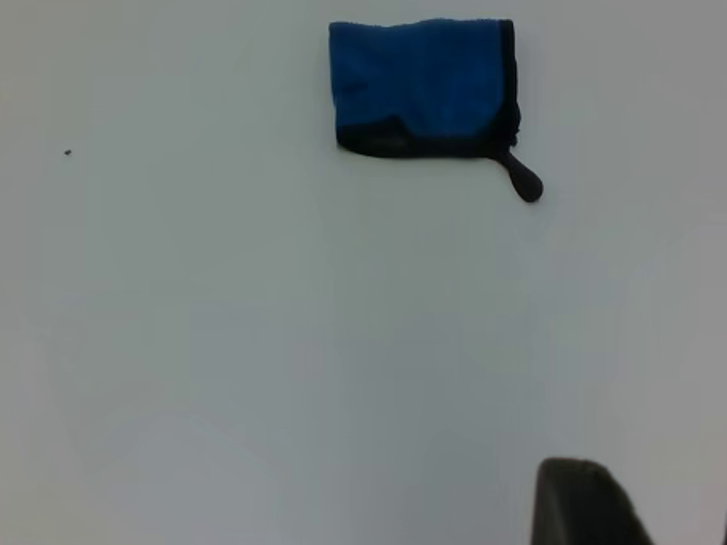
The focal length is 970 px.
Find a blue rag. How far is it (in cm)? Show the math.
Pixel: (424, 90)
Opposite edges: (337, 115), (518, 109)
Apparent size = √((518 − 337)² + (115 − 109)²) = 181 px
Physical size ≈ 11.1 cm
Distance from the camera = focal length × physical size ÷ apparent size = 970 × 11.1 ÷ 181 = 59.5 cm
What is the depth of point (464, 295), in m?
0.539
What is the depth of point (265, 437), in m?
0.496
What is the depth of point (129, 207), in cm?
56.9
